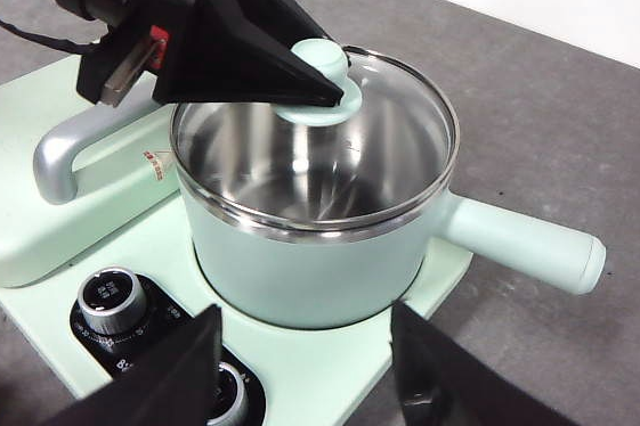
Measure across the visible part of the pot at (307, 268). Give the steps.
Physical span ≈ 14.9 cm
Edge pixels: (367, 50), (401, 295)
Apparent span = √((401 − 367)² + (295 − 50)²) = 247 px
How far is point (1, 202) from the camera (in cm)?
31.2
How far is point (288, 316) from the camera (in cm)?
28.5
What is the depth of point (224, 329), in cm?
29.3
